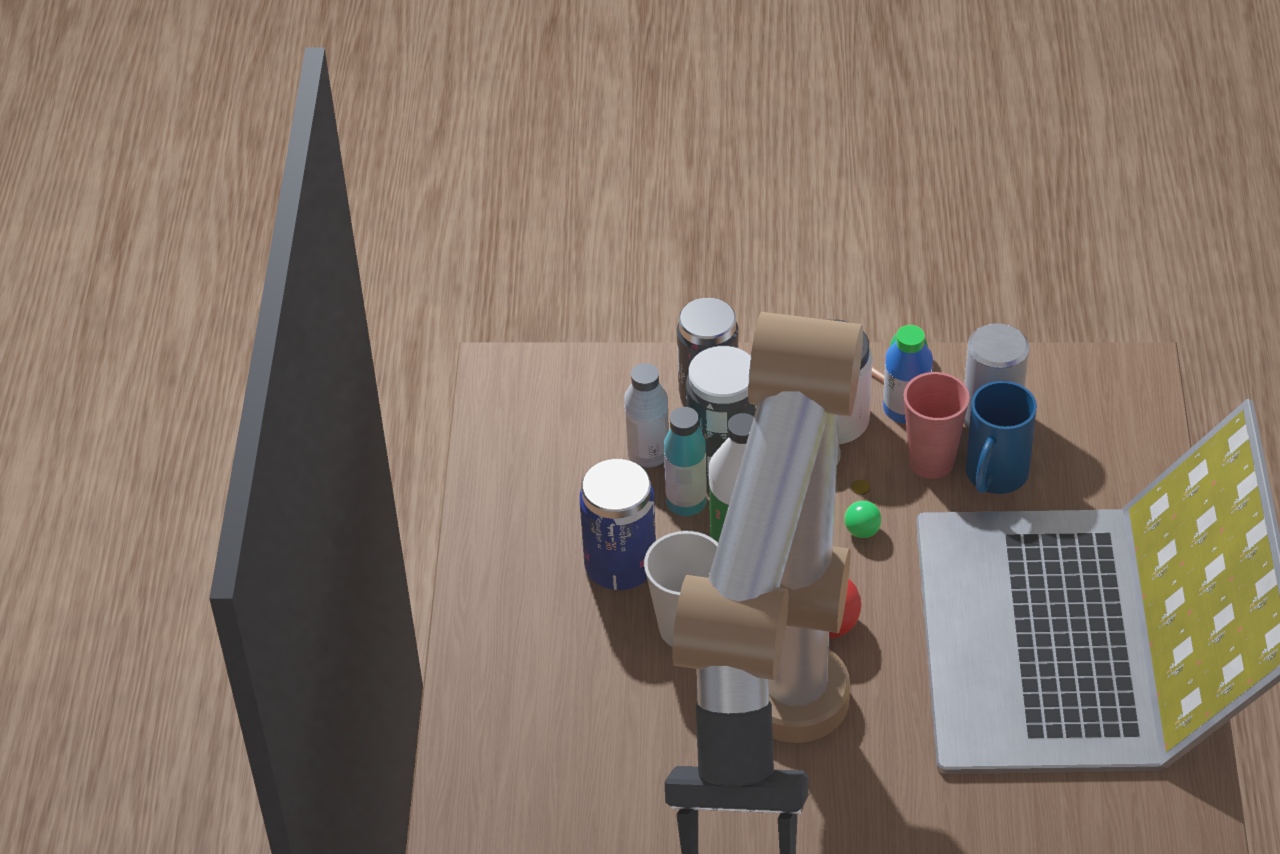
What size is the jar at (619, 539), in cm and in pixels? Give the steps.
Real span ≈ 14.3 cm
Opposite edges: (613, 459), (623, 589)
Apparent span = √((623 - 613)² + (589 - 459)²) = 130 px
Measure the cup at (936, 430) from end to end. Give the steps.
Real span ≈ 11.6 cm
Opposite edges: (936, 372), (936, 477)
Apparent span = 477 - 372 = 105 px
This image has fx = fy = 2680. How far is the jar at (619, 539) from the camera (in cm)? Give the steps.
Depth = focal length · real span / apparent span = 2680 · 14.3 / 130 = 294.8 cm
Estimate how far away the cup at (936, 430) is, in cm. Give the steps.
Depth = focal length · real span / apparent span = 2680 · 11.6 / 105 = 296.1 cm
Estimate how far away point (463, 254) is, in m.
4.151
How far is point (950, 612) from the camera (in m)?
2.787
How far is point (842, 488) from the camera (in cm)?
292.0
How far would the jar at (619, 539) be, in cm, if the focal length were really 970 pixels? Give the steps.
Depth = focal length · real span / apparent span = 970 · 14.3 / 130 = 106.7 cm
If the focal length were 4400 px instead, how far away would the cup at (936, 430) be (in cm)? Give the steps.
Depth = focal length · real span / apparent span = 4400 · 11.6 / 105 = 486.1 cm
